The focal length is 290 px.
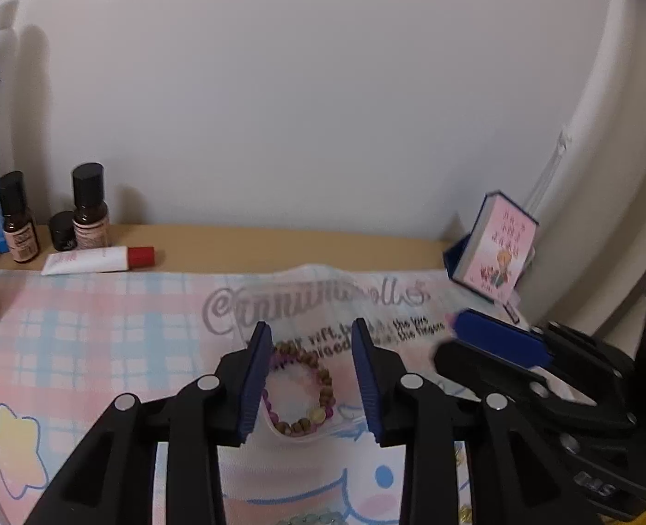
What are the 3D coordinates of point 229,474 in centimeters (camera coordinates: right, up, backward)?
(-5.6, -13.0, -13.1)

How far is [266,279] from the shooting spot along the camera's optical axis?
271 millimetres

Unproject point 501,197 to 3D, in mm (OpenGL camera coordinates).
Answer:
(274, 99, -365)

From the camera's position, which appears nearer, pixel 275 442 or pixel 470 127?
pixel 275 442

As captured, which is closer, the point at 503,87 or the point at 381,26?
the point at 381,26

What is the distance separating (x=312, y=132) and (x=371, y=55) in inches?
4.50

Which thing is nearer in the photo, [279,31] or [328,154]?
[279,31]

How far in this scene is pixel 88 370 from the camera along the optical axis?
0.13 m

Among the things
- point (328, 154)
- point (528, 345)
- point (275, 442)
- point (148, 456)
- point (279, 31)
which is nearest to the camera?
point (148, 456)

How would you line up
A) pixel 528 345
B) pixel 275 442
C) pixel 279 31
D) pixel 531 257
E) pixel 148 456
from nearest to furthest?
pixel 148 456 < pixel 528 345 < pixel 275 442 < pixel 279 31 < pixel 531 257

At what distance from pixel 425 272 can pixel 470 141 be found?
234 millimetres

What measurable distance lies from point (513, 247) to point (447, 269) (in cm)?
11.8

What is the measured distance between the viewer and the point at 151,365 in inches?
6.36

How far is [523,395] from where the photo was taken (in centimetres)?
7.9

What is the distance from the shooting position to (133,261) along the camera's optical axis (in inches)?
8.16

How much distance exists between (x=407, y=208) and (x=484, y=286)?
6.92 inches

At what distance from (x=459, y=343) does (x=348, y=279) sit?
0.21m

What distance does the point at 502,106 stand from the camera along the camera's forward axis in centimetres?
36.4

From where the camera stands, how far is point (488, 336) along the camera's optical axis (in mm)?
125

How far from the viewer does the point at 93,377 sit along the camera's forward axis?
132 mm

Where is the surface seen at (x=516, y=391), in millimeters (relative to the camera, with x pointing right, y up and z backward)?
(75, -49, -82)

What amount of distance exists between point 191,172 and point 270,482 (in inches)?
11.18

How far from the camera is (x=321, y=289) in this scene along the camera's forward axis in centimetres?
27.2
